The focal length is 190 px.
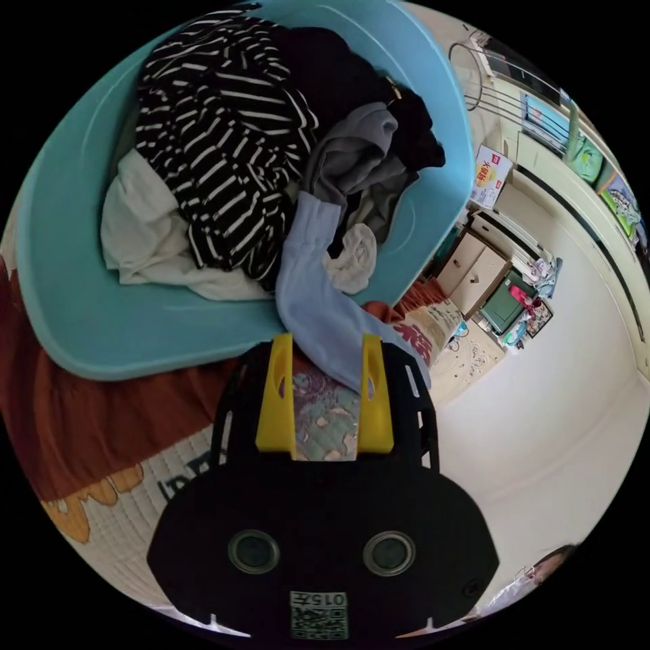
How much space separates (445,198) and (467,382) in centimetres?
197.9

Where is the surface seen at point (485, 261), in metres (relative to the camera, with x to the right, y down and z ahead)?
(1.086, -0.483, 0.971)

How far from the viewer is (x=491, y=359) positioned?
142.7 cm

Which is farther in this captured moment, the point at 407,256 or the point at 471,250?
the point at 471,250

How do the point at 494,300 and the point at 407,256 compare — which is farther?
the point at 494,300

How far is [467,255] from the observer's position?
3.447 feet

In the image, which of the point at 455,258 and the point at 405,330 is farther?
the point at 455,258

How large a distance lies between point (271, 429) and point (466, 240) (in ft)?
5.111

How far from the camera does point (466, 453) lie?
5.522 ft

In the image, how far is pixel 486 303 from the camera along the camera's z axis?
119.3 cm

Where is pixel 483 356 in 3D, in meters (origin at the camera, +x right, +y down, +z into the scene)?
(1.518, 0.242, 1.466)

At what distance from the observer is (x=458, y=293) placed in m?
1.145

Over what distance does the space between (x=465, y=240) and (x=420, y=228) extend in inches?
45.41

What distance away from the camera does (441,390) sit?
1789 millimetres

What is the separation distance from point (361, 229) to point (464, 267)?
1.186 m

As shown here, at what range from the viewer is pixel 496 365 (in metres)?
1.411

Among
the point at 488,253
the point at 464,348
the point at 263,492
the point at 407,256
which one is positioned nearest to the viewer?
the point at 263,492

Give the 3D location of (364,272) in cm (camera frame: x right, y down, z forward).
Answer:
(7.8, -12.4, 38.2)

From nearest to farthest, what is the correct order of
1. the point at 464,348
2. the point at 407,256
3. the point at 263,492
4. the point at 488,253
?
the point at 263,492
the point at 407,256
the point at 488,253
the point at 464,348

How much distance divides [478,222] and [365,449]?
5.483 feet

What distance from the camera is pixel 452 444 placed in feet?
5.953

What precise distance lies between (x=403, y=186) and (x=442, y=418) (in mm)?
2387

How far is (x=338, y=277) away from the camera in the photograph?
0.370 m
